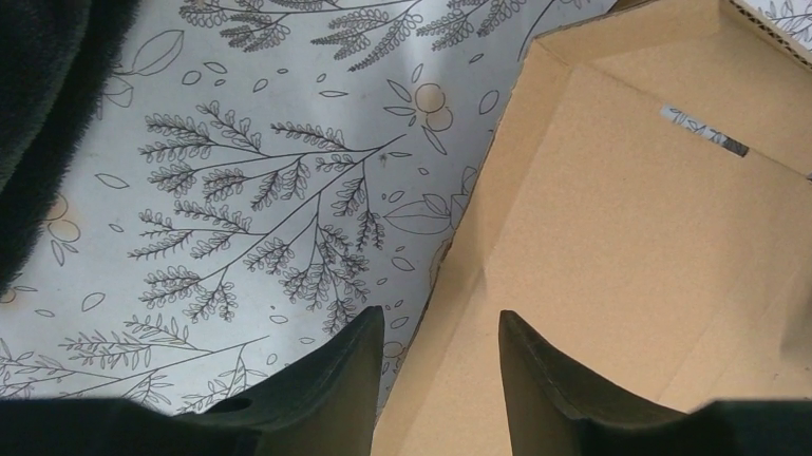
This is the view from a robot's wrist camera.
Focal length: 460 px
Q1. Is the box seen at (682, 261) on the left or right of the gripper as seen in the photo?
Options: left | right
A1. right

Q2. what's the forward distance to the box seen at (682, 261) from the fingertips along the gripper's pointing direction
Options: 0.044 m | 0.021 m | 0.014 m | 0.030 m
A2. 0.044 m

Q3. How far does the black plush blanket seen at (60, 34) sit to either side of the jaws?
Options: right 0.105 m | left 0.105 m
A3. left 0.105 m

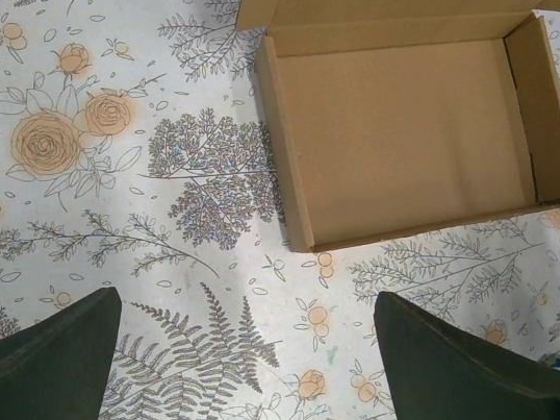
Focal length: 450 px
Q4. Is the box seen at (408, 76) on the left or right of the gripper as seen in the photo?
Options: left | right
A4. right

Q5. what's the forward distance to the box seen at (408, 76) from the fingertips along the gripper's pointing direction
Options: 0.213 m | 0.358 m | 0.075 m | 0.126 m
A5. 0.213 m

